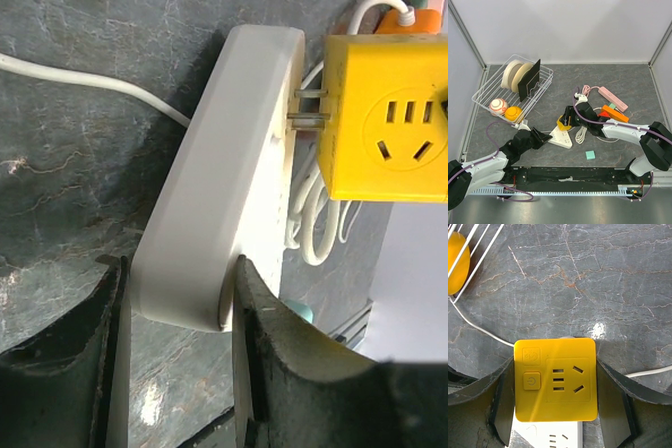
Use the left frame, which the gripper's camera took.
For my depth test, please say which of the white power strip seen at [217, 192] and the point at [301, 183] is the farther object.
the point at [301, 183]

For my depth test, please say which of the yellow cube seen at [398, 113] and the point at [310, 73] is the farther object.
the point at [310, 73]

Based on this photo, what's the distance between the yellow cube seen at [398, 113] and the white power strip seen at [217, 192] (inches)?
2.9in

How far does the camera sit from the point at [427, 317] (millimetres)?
767mm

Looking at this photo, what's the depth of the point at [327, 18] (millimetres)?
300mm

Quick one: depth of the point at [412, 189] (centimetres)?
17.5cm

